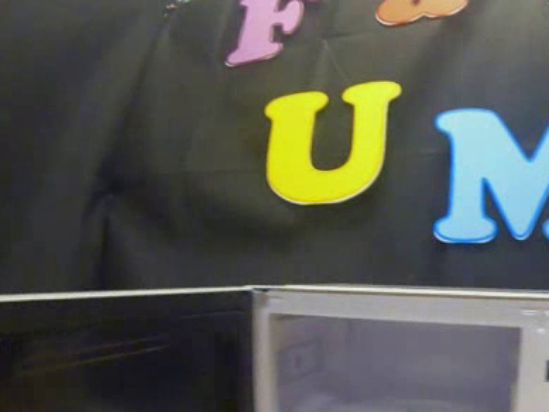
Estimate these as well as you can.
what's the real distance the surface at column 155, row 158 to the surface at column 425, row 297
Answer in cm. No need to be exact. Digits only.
94
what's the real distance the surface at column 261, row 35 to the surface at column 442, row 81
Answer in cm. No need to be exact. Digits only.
53
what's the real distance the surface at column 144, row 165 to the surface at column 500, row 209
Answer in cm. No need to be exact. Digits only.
86
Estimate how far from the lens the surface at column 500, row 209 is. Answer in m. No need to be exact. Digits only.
0.74
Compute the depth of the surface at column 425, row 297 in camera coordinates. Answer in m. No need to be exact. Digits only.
0.36
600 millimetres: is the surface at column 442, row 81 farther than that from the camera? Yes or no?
yes
